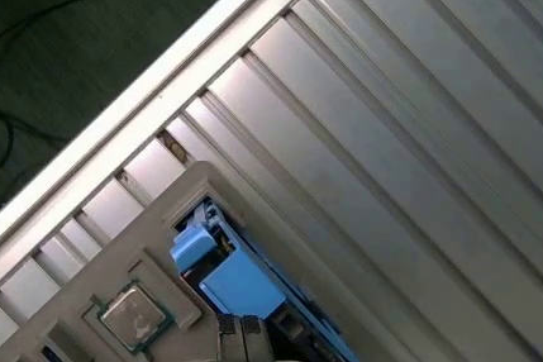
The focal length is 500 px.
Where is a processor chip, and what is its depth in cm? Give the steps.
Pixel: (133, 317)
Edges: (114, 299), (153, 337)
Size in the image = √((153 - 114)² + (337 - 299)²) = 54 px
True size ≈ 3.6 cm
Distance from the camera = focal length × true size / size in the image = 500 × 3.6 / 54 = 33.3 cm
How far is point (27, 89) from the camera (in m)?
1.183
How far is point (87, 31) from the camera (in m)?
1.181
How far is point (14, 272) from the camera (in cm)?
34.5
